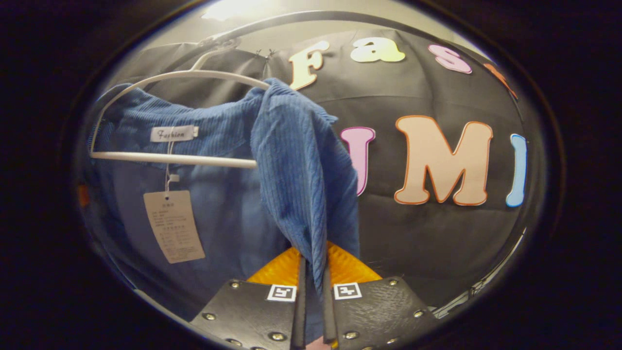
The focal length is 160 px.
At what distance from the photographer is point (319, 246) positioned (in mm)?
107

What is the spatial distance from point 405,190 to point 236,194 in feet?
1.46

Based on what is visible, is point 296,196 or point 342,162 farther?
point 342,162

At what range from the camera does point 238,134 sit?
148 mm

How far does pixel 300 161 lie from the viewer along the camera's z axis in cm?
12.9

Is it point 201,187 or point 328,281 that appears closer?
point 328,281

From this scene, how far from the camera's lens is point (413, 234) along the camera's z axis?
1.301ft

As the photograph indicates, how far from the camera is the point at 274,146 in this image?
12.7cm

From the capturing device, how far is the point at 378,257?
456 mm

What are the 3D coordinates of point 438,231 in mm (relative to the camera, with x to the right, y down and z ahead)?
(405, 192, 348)

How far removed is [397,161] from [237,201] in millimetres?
440

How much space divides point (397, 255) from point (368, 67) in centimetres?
81.7

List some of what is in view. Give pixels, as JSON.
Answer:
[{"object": "paper tag", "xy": [174, 225]}]

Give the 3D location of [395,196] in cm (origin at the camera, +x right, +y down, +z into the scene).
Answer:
(25.7, 6.3, 42.9)

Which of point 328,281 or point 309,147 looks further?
point 309,147

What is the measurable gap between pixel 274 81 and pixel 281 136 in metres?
0.09

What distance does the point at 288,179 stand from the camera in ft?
0.43

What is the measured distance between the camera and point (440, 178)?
339 mm
